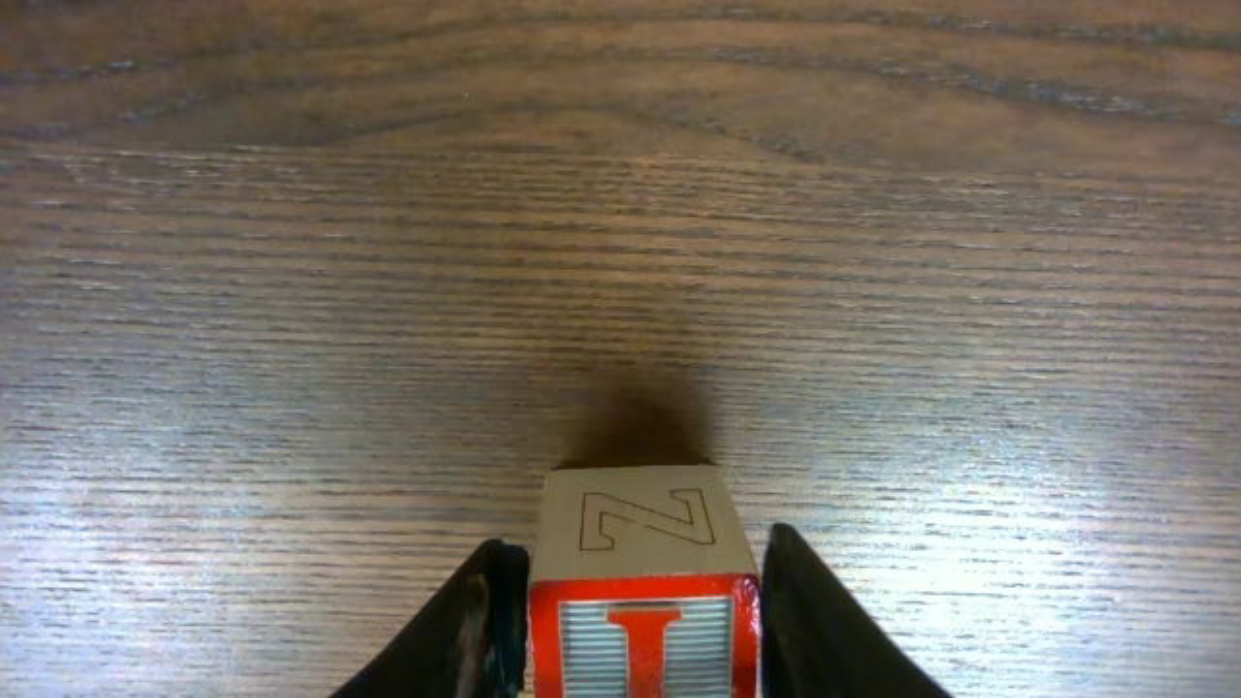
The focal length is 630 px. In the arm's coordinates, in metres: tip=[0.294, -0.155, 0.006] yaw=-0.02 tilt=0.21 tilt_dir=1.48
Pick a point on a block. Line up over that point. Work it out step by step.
Block: pixel (644, 574)
Where the gripper would land: (616, 572)
Error right in the image ≈ 0.003 m
Error up in the image ≈ 0.009 m
Image right, in the arm's axes = (cos(yaw), sin(yaw)) = (cos(-0.02), sin(-0.02)) = (1.000, -0.020)
Image up, in the arm's axes = (-sin(yaw), cos(yaw)) = (0.020, 1.000)
Move = error right × image right + error up × image up = 0.003 × (1.000, -0.020) + 0.009 × (0.020, 1.000) = (0.003, 0.009) m
Target = tip + move = (0.294, -0.155) + (0.003, 0.009) = (0.297, -0.146) m
Distance to move = √(0.003² + 0.009²) = 0.009 m
Lined up to begin with (within 0.02 m)? 0.009 < 0.02, so yes
